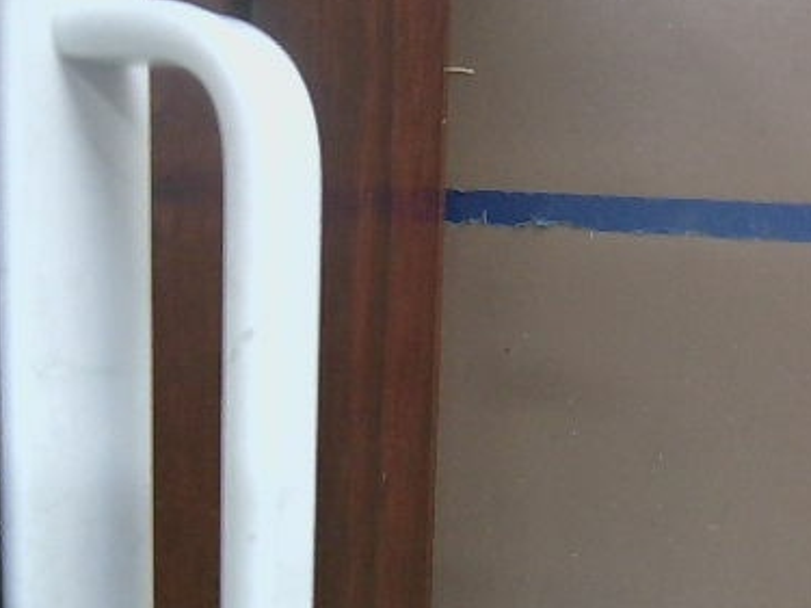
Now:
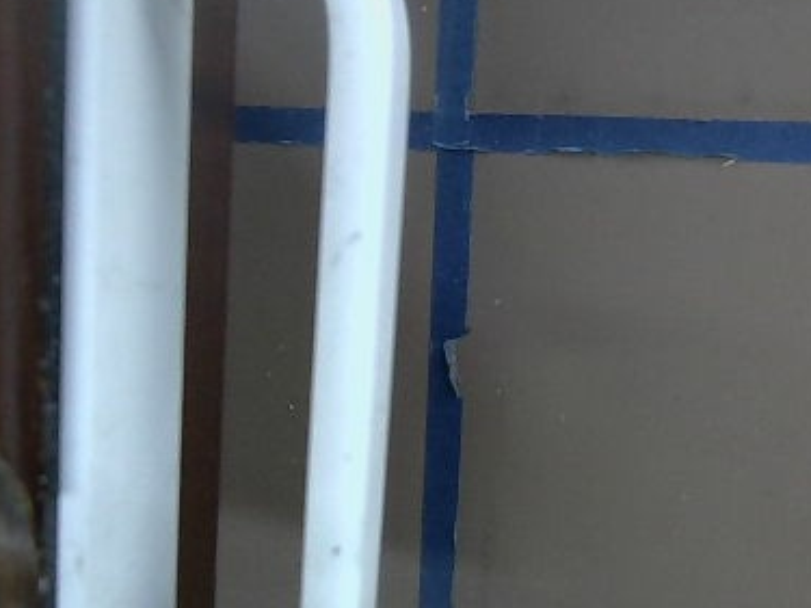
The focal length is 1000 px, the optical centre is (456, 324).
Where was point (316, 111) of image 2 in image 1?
out of view
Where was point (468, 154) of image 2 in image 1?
out of view
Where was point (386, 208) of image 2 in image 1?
moved
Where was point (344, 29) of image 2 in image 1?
moved
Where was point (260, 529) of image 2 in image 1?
out of view
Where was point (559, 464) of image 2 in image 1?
out of view
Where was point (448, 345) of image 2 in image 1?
out of view
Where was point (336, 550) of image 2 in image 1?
moved
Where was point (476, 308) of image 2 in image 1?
out of view
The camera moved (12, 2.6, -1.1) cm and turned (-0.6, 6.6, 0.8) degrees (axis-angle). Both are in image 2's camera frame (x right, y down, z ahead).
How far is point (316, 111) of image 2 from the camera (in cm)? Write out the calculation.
Same point in image 1: out of view, so can't triangulate
Depth by eye: about 26.8 cm
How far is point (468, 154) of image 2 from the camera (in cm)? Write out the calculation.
Same point in image 1: out of view, so can't triangulate
Depth by eye: about 26.1 cm
